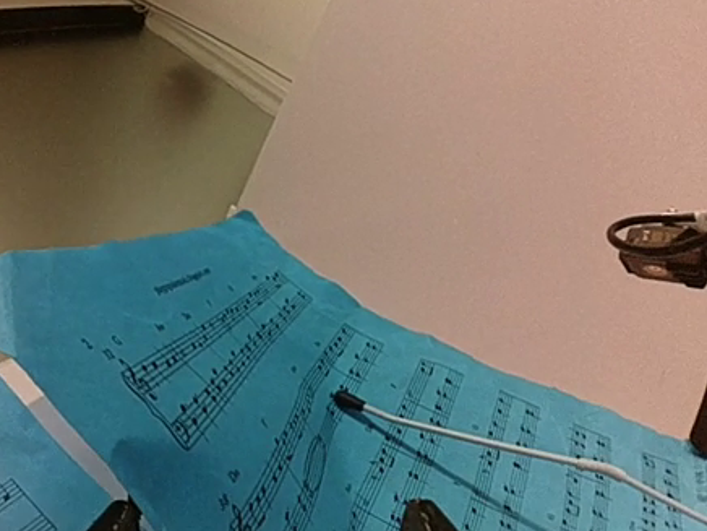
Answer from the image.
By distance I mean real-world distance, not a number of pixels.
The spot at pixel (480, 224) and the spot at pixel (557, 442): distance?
394 mm
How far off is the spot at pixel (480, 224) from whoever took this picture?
616 mm
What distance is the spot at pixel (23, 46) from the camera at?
1007 mm
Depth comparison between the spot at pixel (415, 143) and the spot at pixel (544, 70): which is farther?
The spot at pixel (415, 143)
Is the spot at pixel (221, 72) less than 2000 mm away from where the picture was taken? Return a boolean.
True
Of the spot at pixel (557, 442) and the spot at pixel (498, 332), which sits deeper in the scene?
The spot at pixel (498, 332)
